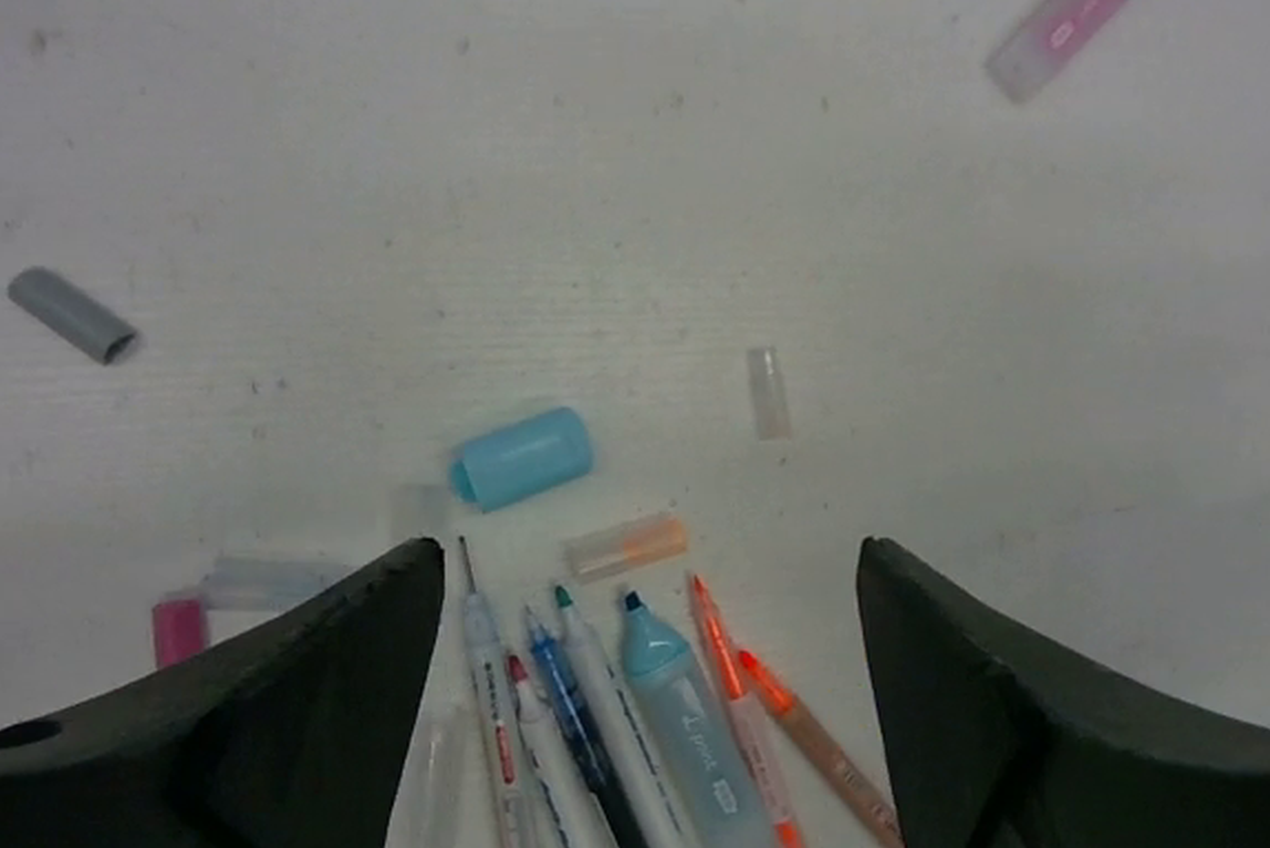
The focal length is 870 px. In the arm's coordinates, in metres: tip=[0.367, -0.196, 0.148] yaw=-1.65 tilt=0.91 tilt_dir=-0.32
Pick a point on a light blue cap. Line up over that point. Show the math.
Light blue cap: pixel (525, 459)
Going straight down, the gripper lands at: (550, 498)
Gap right in the picture ~ -0.010 m
Gap up in the picture ~ 0.013 m
Picture right, in the arm's axes = (cos(yaw), sin(yaw)) = (cos(-1.65), sin(-1.65)) = (-0.079, -0.997)
Picture up, in the arm's axes = (-sin(yaw), cos(yaw)) = (0.997, -0.079)
Move = gap right * picture right + gap up * picture up = -0.010 * (-0.079, -0.997) + 0.013 * (0.997, -0.079) = (0.014, 0.009) m
New position = tip + move = (0.367, -0.196) + (0.014, 0.009) = (0.381, -0.187) m
Distance to move = sqrt(0.014**2 + 0.009**2) = 0.017 m
Lined up to begin with (within 0.02 m)? 0.017 < 0.02, so yes
